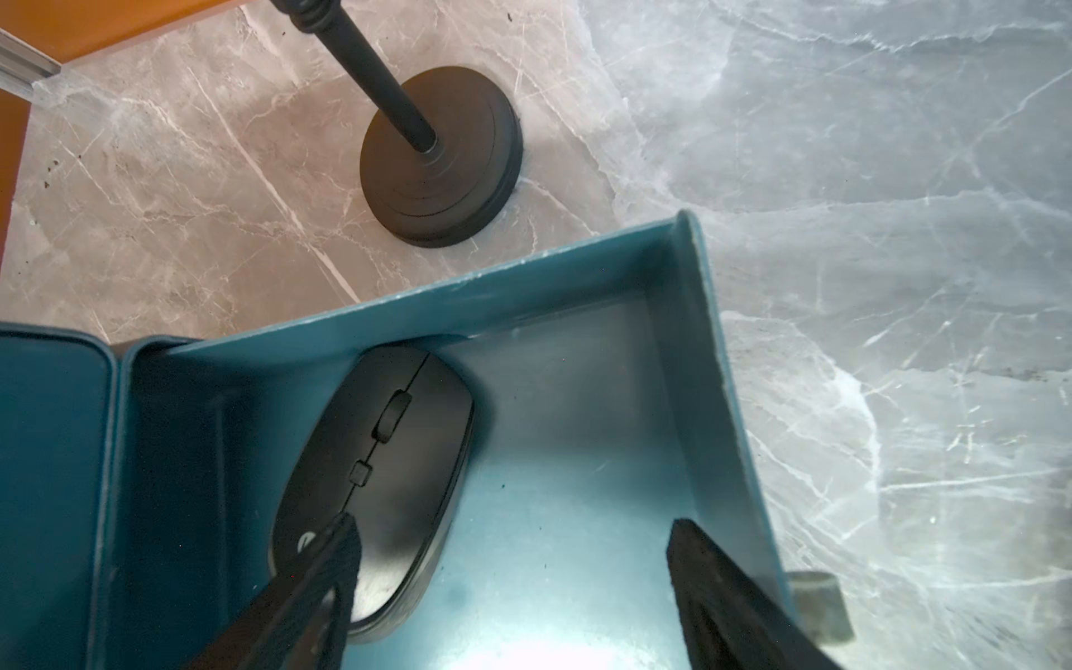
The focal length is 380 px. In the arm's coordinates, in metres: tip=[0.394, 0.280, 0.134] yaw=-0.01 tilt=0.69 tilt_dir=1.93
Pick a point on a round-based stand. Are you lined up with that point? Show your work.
Round-based stand: pixel (441, 157)
Going straight down, the gripper lands at: (587, 463)
Offset right in the picture ≈ -0.086 m
Offset up in the picture ≈ 0.173 m
Picture right, in the arm's axes = (cos(yaw), sin(yaw)) = (cos(-0.01), sin(-0.01)) = (1.000, -0.010)
Picture up, in the arm's axes = (-sin(yaw), cos(yaw)) = (0.010, 1.000)
Move = offset right * picture right + offset up * picture up = -0.086 * (1.000, -0.010) + 0.173 * (0.010, 1.000) = (-0.084, 0.174) m
New position = tip + move = (0.394, 0.280) + (-0.084, 0.174) = (0.310, 0.454) m
Distance to move = sqrt((-0.084)^2 + 0.174^2) = 0.193 m
Lined up (within 0.02 m)? 0.193 >= 0.02, so no
